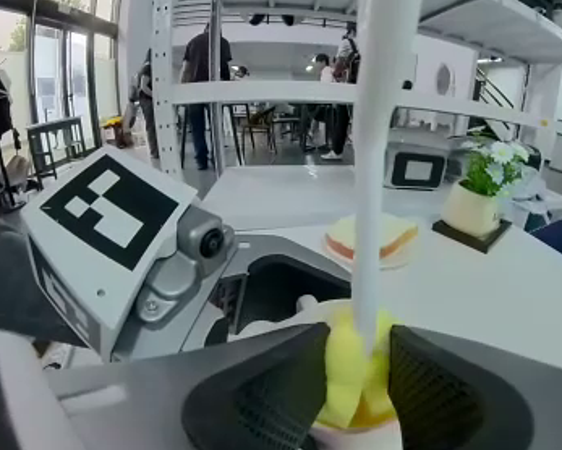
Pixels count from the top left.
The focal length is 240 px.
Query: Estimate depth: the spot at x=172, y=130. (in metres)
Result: 0.630m.
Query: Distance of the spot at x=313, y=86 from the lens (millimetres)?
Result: 574mm.
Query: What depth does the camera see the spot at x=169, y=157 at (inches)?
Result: 26.1in.
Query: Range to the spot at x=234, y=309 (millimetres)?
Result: 195mm.
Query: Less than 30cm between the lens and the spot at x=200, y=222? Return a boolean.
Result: True
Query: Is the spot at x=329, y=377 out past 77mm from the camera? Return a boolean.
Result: True
